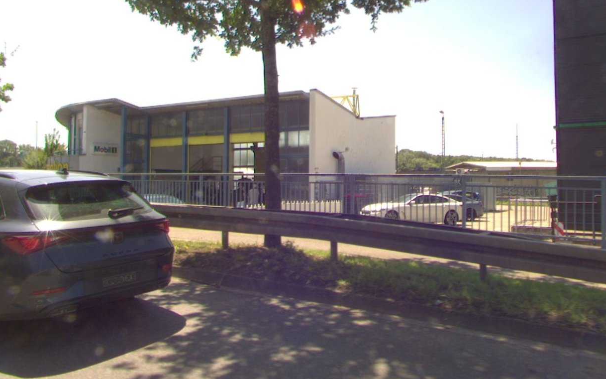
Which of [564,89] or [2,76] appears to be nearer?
[564,89]

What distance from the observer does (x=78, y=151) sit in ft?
106

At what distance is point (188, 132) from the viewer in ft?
95.2

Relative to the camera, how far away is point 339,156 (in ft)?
83.7

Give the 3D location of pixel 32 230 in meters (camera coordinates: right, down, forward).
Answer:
(-2.17, 0.31, 4.19)

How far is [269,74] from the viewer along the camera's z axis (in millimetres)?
7268

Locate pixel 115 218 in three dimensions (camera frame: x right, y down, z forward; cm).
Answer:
(-170, 24, 466)

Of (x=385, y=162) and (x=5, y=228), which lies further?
(x=385, y=162)

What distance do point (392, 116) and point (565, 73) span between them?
61.4 feet

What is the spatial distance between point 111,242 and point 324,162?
20.7m

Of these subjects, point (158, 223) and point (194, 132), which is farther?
point (194, 132)

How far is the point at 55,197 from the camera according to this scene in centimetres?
449

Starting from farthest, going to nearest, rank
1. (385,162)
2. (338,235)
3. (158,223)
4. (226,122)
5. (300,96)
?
(385,162), (226,122), (300,96), (338,235), (158,223)

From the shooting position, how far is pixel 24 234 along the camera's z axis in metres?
4.18

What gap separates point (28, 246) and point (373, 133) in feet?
89.0

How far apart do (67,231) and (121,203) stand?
0.74 m

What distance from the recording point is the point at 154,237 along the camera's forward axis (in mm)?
5002

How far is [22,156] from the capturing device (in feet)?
151

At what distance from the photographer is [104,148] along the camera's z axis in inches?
1209

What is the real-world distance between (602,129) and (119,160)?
1069 inches

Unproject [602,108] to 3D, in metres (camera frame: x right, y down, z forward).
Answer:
(8.90, -2.31, 13.66)

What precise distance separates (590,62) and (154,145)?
2429 cm

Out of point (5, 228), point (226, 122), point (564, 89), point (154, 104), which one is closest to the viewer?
point (5, 228)
